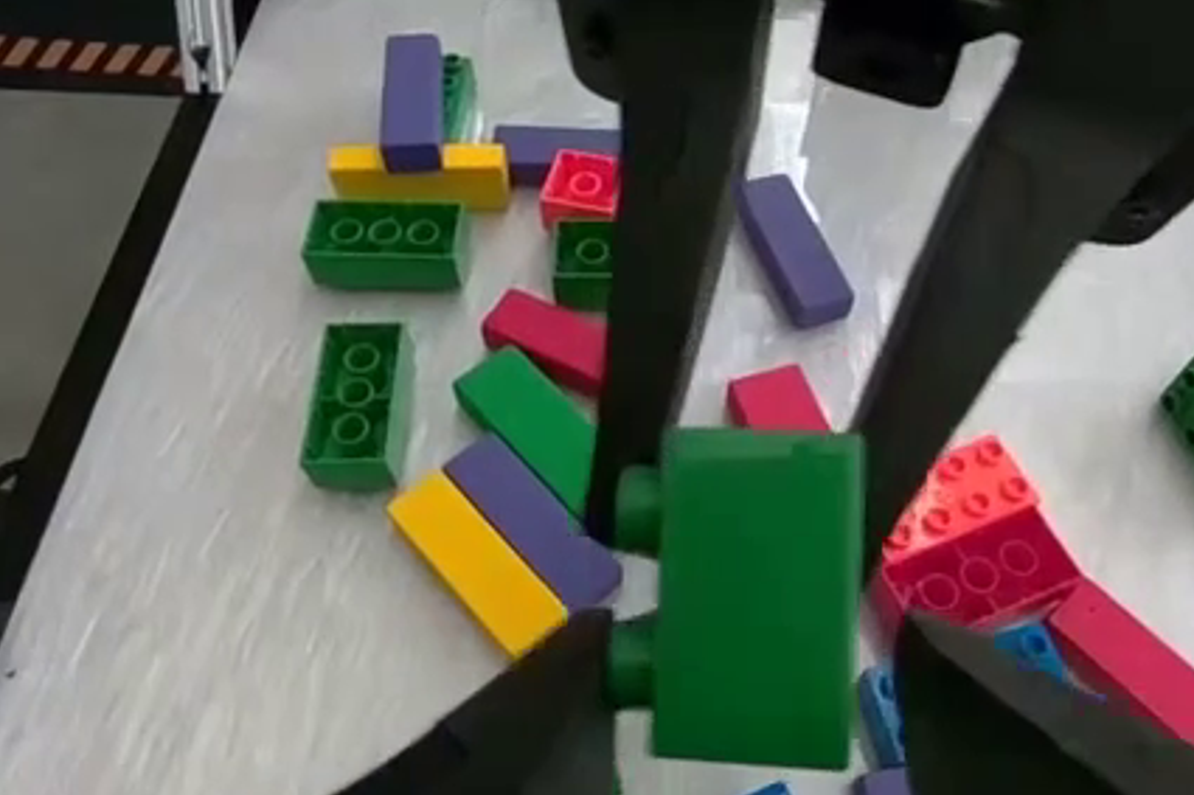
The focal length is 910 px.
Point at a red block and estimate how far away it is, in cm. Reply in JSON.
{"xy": [984, 540], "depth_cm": 32.4}
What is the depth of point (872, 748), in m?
0.311
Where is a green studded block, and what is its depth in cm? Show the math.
Location: (748, 594)
Endpoints: (728, 763), (746, 429)
Size in the image = √((746 − 728)² + (763 − 429)²) = 334 px
True size ≈ 3.4 cm
Depth = focal length × true size ÷ size in the image = 910 × 3.4 ÷ 334 = 9.3 cm
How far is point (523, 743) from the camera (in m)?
0.072
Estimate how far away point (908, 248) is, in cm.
41.8
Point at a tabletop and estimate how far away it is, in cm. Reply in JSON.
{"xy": [181, 532], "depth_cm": 34.3}
